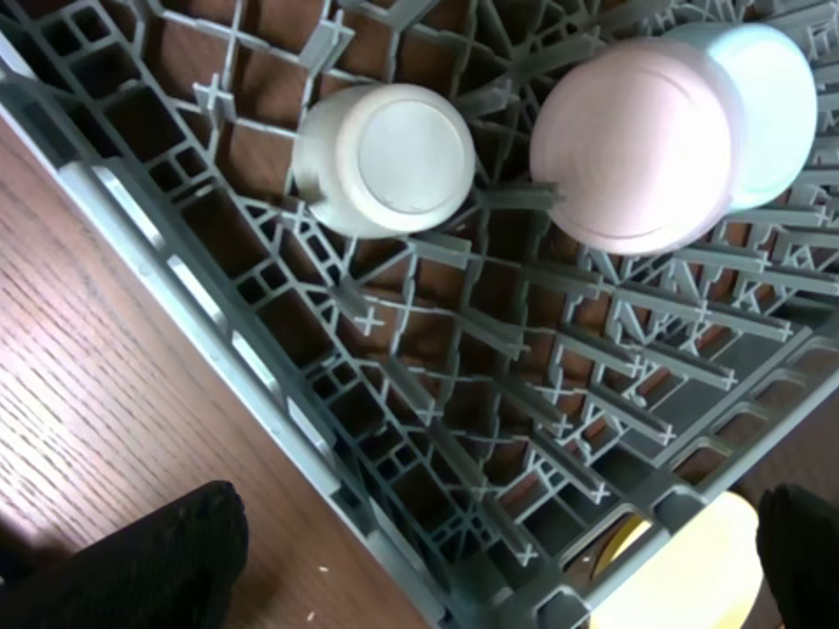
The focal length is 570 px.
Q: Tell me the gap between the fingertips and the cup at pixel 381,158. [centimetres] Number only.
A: 16.7
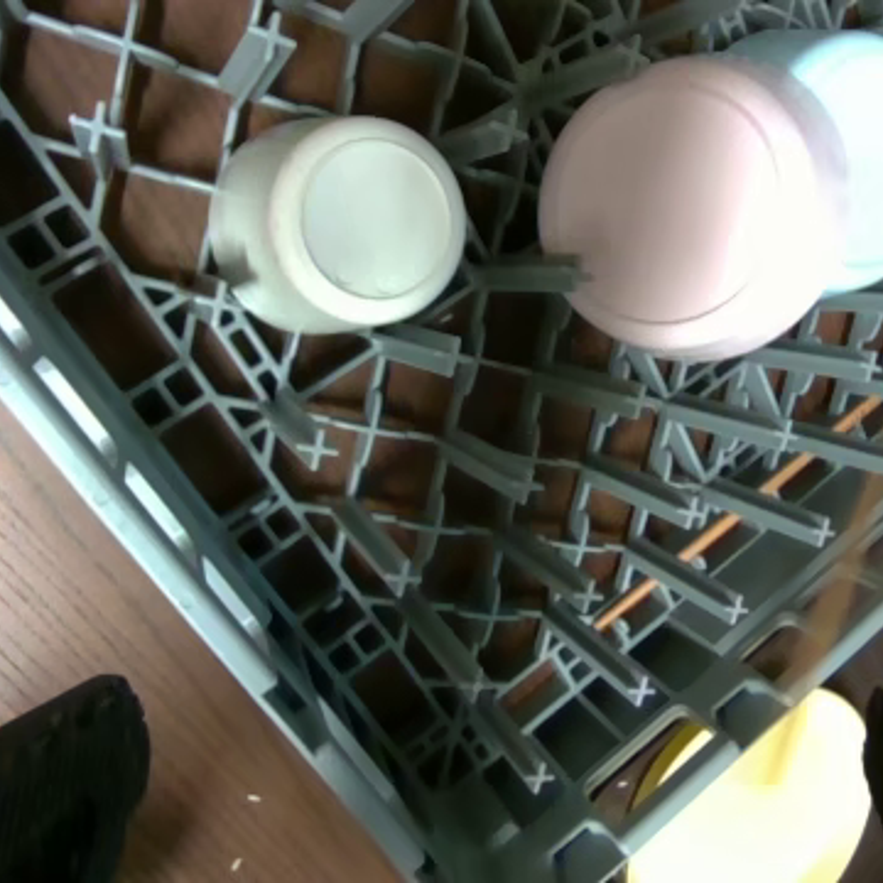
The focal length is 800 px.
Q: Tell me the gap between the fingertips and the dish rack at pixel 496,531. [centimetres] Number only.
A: 27.8
